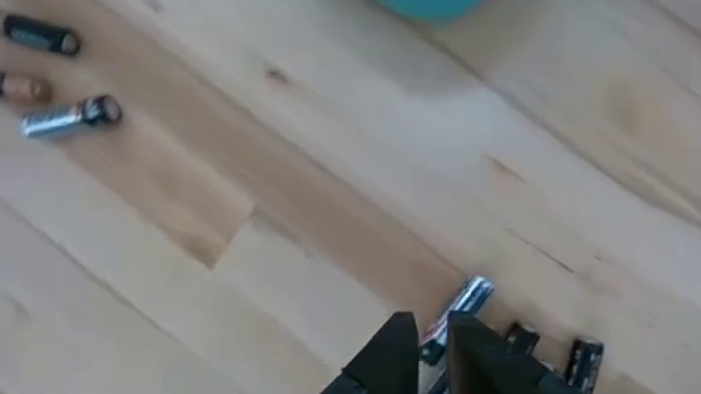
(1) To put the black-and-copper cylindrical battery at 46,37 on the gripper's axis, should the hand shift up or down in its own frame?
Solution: up
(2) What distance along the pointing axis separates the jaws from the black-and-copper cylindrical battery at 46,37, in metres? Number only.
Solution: 0.174
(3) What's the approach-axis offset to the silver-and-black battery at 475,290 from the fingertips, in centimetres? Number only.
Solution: 10.9
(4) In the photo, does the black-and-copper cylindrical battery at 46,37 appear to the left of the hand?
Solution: yes
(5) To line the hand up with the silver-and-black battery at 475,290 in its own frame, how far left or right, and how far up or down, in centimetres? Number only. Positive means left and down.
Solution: (-3.3, 3.9)
